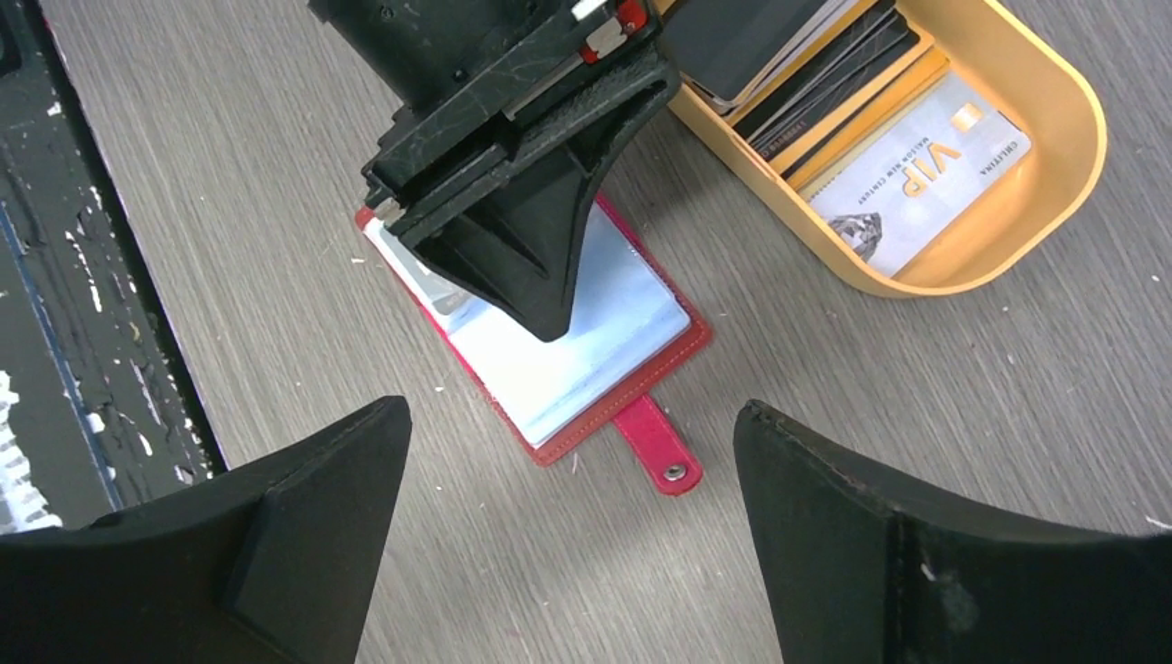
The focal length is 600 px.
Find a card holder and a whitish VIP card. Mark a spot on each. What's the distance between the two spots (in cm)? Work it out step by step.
Card holder: at (608, 332), depth ≈ 27.4 cm
Whitish VIP card: at (919, 166), depth ≈ 25.0 cm
Difference in the image plane ≈ 14.7 cm
Depth difference = 27.4 − 25.0 = 2.4 cm
Distance = √(difference in the image plane² + depth difference²) = √(14.7² + 2.4²) = 14.9 cm
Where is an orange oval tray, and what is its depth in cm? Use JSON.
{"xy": [1064, 180], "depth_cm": 22.7}
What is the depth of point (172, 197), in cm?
32.5
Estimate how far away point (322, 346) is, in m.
0.31
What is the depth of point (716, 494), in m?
0.28
